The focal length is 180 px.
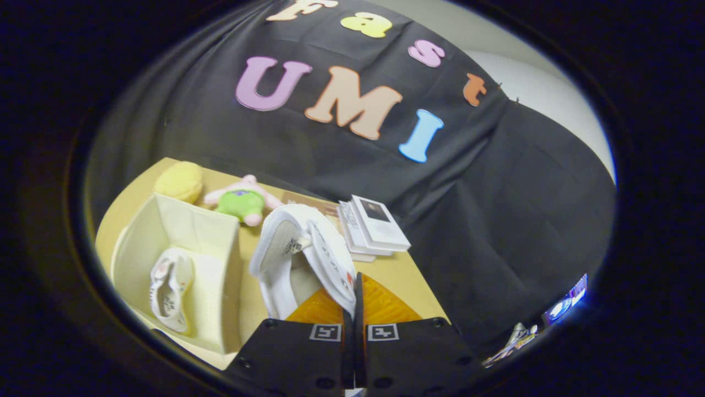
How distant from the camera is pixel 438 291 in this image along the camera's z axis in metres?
0.877

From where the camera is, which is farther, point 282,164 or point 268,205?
point 282,164

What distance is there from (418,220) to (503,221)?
51.6 cm

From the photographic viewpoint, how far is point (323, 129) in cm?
67.7

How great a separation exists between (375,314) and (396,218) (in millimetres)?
945

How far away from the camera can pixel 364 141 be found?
748mm

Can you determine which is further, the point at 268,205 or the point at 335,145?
the point at 335,145

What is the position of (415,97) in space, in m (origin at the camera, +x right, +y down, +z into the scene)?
(0.270, -0.565, 0.655)

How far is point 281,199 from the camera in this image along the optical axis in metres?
0.618

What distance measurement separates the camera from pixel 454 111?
2.357 ft

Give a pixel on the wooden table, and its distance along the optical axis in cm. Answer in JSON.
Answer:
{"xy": [405, 281], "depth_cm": 55.3}

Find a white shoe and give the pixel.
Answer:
[300, 254]

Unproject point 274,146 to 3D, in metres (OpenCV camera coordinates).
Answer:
(-0.342, -0.285, 0.668)

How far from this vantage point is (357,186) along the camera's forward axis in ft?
2.843

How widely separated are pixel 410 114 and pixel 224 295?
36.46 inches

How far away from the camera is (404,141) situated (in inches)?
30.85

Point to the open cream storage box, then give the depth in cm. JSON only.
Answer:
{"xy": [217, 243], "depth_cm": 20.7}

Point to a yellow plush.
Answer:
[179,181]

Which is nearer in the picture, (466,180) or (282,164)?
(282,164)

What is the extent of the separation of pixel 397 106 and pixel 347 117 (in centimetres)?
23.6

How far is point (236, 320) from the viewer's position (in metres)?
0.201
